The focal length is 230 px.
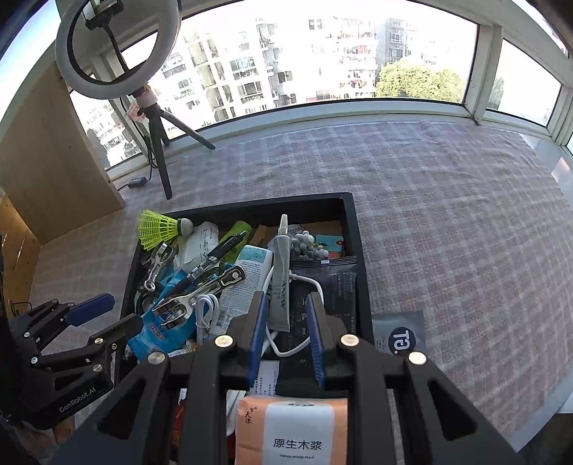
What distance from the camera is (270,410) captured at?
5.33 inches

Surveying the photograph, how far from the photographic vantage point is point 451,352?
0.191m

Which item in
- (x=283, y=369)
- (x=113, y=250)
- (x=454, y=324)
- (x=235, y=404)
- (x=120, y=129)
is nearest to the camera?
(x=235, y=404)

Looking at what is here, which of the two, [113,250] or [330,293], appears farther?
[113,250]

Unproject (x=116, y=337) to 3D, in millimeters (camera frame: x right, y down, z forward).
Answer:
(-124, 75, 117)

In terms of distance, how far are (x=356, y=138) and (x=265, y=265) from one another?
0.317m

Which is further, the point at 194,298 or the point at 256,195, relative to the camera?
the point at 256,195

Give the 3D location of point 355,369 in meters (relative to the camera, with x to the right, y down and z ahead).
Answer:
(0.022, 0.044, 0.061)

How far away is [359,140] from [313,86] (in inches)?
6.49

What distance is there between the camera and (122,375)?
7.46 inches

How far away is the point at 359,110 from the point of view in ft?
1.427

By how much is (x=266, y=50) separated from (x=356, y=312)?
48.1 centimetres

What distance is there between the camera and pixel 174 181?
421mm

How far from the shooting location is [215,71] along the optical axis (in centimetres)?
36.8

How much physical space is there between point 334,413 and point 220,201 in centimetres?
33.7

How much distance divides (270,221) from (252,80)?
12.82 inches

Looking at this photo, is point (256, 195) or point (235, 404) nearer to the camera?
point (235, 404)

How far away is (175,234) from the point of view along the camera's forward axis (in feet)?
0.961

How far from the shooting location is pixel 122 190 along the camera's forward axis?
1.496 feet

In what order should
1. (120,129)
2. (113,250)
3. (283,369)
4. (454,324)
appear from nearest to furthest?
(283,369) → (454,324) → (113,250) → (120,129)

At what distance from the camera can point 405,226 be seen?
28.9 centimetres

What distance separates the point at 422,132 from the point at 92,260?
773mm

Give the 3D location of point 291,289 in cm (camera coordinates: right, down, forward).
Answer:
(0.5, 5.7, 22.2)
